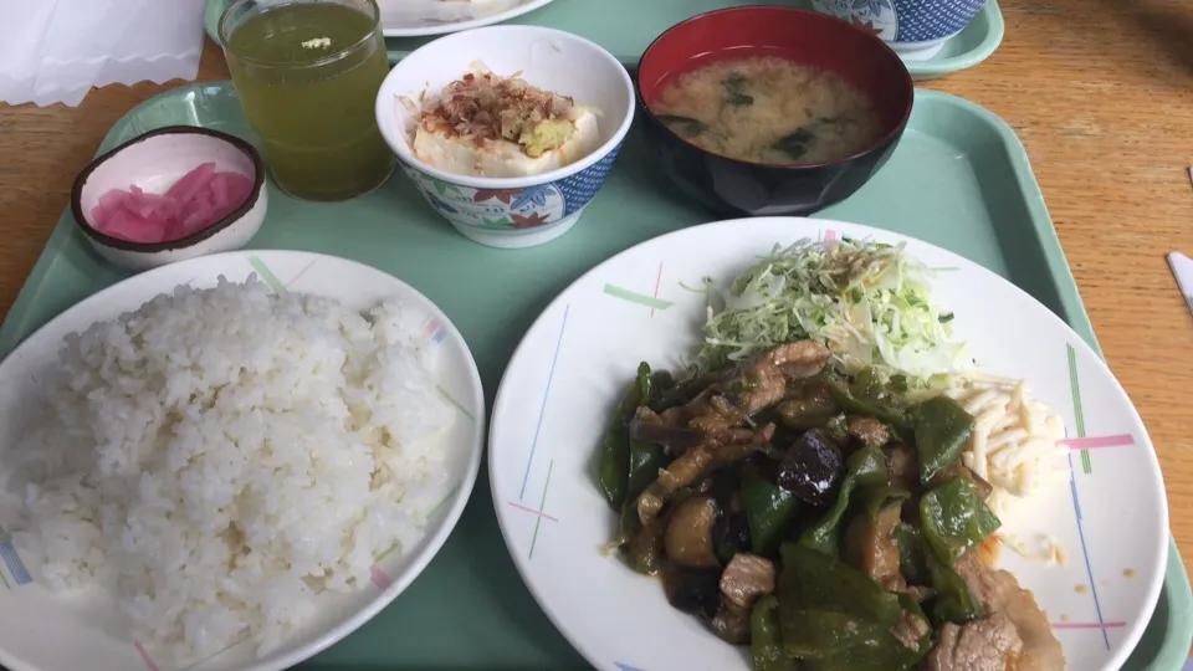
width of the small dark bowl at (x=792, y=46): 4 inches
the block of tofu at (x=501, y=128) actual length: 3 inches
the shredded cabbage-the small dark bowl at (x=792, y=46) closer to camera: The shredded cabbage
